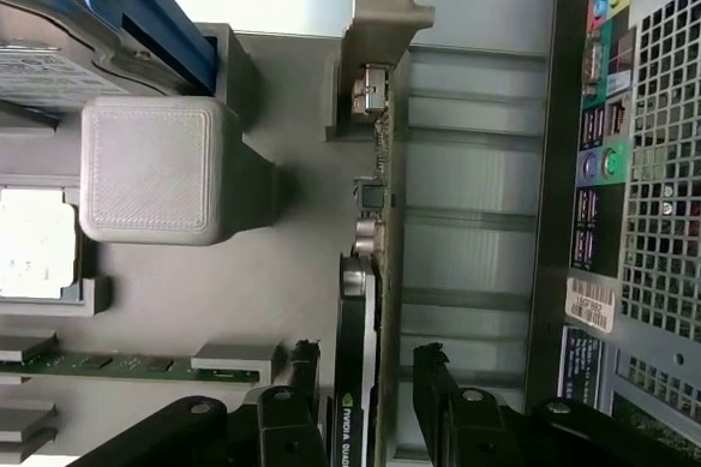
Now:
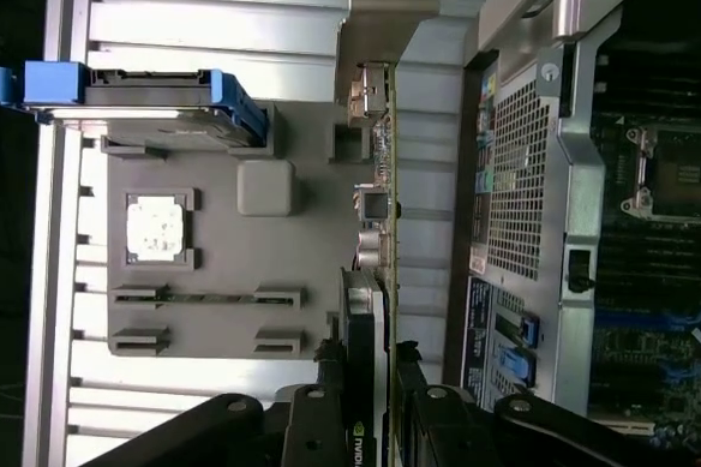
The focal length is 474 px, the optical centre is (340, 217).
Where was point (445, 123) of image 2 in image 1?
[520, 70]
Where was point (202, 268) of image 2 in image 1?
[111, 310]
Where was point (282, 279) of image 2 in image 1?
[247, 328]
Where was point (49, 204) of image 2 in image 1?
out of view
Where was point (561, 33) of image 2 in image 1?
out of view
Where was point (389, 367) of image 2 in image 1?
on the gripper
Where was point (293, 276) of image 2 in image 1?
[265, 324]
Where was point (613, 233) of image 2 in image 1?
out of view
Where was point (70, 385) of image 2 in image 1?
out of view
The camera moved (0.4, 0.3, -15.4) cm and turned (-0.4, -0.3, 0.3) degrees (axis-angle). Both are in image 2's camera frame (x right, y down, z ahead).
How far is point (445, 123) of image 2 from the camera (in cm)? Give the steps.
In image 1: (520, 70)
Lens distortion: small
Corrected for the turn = (520, 70) rotated by (0.4, 0.3, -0.3) degrees = (522, 65)
Parallax in x = 522 - 445 = 77 px
Pixels from centre = 522 - 340 = 182 px
Depth = (focal length * move right - pixels from centre * move ahead) / parallax = (474 * 0.4 - 182 * (-15.4)) / 77 = (189.6 - (-2802.8)) / 77 = 2992.4 / 77 = 38.9 cm
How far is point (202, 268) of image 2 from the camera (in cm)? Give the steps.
In image 1: (111, 310)
Lens distortion: small
Corrected for the turn = (111, 310) rotated by (0.4, 0.3, -0.3) degrees = (115, 308)
Parallax in x = 115 - 202 = -87 px
Pixels from centre = 115 - 340 = -225 px
Depth = (focal length * move right - pixels from centre * move ahead) / parallax = (474 * 0.4 - (-225) * (-15.4)) / (-87) = (189.6 - 3465) / (-87) = -3275.4 / (-87) = 37.6 cm
